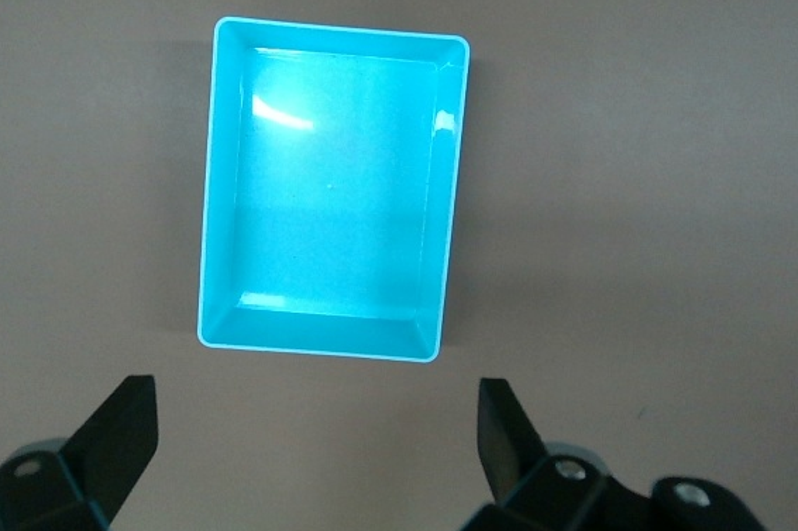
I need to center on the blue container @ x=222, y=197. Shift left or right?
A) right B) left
B
